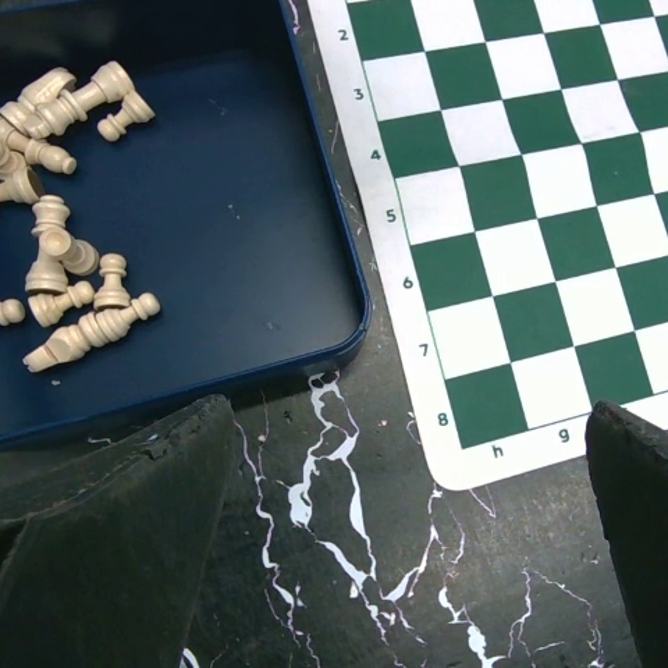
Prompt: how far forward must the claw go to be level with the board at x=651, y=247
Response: About 17.8 cm.

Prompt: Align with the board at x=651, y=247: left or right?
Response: Right.

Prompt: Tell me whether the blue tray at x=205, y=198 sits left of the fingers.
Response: Yep.

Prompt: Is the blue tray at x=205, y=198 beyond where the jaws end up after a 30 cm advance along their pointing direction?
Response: Nope.

